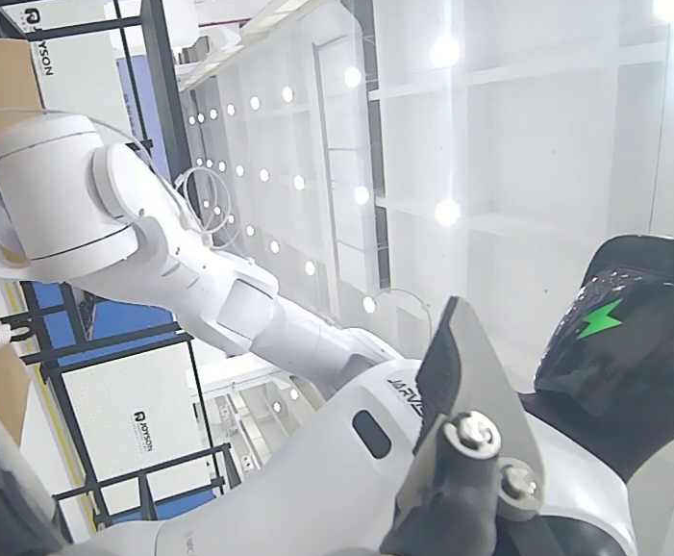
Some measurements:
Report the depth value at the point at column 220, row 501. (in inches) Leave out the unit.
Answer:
20.5
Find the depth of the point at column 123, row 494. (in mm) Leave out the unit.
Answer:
3448
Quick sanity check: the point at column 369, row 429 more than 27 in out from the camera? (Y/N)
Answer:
N.
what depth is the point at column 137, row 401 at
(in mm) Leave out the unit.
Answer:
3357
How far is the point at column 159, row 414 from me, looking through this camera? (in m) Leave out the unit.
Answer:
3.462
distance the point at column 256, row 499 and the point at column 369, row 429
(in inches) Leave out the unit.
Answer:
5.8
